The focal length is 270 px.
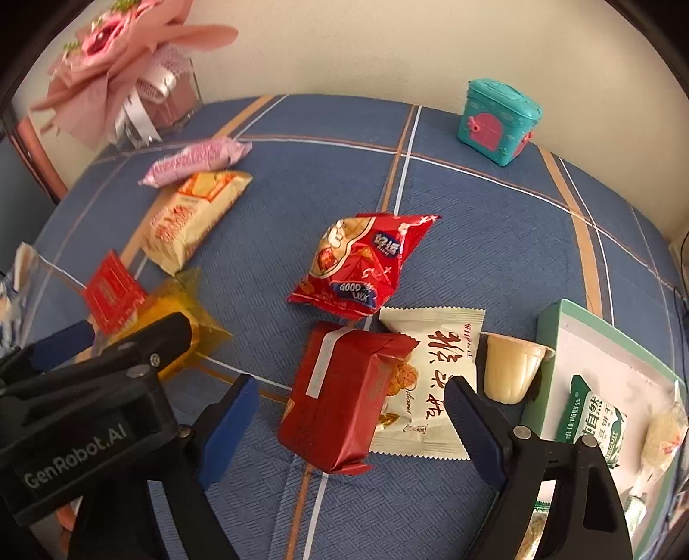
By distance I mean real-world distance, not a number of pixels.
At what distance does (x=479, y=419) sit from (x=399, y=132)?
0.935 feet

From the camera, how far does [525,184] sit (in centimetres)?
22.0

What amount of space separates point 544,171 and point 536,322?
229 millimetres

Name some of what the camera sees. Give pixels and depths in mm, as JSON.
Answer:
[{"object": "blue plaid tablecloth", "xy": [495, 241], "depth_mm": 184}, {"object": "dark red foil packet", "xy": [345, 396], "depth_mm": 109}, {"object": "green-rimmed white box", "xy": [556, 328], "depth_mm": 128}]

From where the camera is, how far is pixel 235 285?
16.9 centimetres

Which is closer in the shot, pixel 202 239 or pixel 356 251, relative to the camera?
pixel 356 251

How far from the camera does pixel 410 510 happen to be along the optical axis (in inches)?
4.46

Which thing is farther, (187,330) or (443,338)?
(443,338)

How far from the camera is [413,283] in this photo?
0.556 ft

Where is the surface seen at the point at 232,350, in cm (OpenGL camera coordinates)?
(-7.2, -2.9, -15.2)

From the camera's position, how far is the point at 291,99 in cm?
29.5

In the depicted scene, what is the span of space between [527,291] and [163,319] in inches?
8.88

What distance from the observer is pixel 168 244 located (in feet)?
0.493

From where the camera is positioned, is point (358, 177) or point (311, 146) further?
point (311, 146)

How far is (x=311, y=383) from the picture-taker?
12.2 cm

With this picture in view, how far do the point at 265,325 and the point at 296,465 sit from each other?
86 millimetres

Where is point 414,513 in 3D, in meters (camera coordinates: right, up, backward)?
(0.037, -0.119, -0.112)

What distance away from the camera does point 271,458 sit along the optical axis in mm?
126
